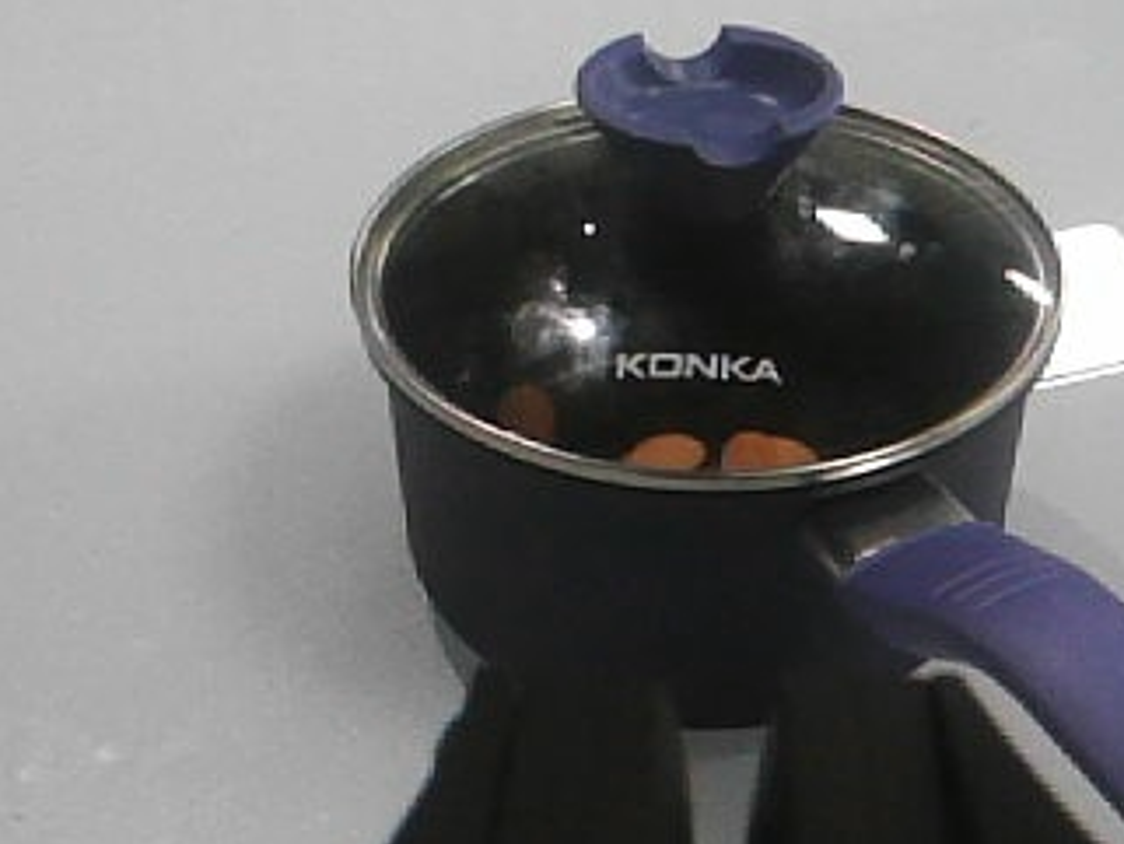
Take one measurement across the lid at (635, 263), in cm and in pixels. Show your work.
Physical size ≈ 17.1 cm
Endpoints: (354, 278), (1050, 241)
Size in pixels = √((1050 - 354)² + (278 - 241)²) = 697 px
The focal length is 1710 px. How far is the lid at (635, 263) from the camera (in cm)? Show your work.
Distance from the camera = focal length · physical size / size in pixels = 1710 · 17.1 / 697 = 42.0 cm
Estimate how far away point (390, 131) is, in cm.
64.8
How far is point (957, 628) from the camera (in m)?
0.321
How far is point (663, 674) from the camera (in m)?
0.402
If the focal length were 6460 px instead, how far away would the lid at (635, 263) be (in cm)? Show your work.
Distance from the camera = focal length · physical size / size in pixels = 6460 · 17.1 / 697 = 158.5 cm
